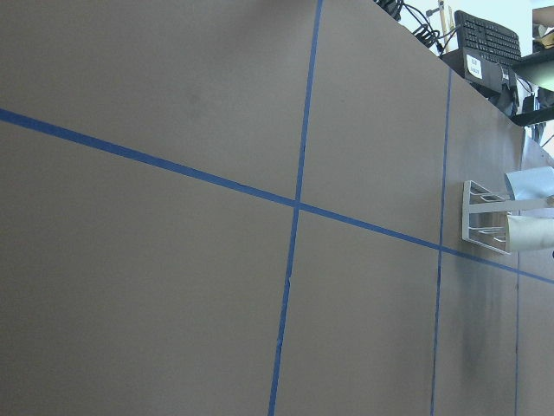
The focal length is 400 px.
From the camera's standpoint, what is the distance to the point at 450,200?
846 millimetres

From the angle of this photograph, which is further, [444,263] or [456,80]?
[456,80]

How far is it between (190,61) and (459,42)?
94.0 cm

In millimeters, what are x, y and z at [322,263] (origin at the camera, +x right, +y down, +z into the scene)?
(66, 77, 590)

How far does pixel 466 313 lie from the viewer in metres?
0.858

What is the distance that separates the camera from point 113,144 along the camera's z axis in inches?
16.11

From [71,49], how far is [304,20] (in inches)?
13.51

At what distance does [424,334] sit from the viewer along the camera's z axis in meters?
0.750

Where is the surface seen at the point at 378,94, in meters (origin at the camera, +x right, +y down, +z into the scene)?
(0.177, -0.202, 0.705)

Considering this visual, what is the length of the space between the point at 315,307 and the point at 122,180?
316mm

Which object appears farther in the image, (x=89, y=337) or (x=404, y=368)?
(x=404, y=368)

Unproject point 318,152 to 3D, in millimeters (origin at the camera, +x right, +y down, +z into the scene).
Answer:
(60, -85, 599)

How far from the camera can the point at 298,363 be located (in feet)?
1.791

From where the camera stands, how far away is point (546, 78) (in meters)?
1.113

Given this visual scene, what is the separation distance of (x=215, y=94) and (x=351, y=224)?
291mm

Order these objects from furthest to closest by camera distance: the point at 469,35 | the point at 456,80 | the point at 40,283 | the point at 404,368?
the point at 469,35 → the point at 456,80 → the point at 404,368 → the point at 40,283

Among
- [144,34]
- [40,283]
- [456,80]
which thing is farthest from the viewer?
[456,80]

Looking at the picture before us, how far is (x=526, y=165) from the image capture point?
3.746 feet

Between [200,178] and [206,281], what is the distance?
11.9cm

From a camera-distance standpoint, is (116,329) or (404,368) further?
(404,368)

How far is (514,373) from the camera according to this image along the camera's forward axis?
1.001 m

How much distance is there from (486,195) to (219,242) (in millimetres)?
690

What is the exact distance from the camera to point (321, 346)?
1.893 ft
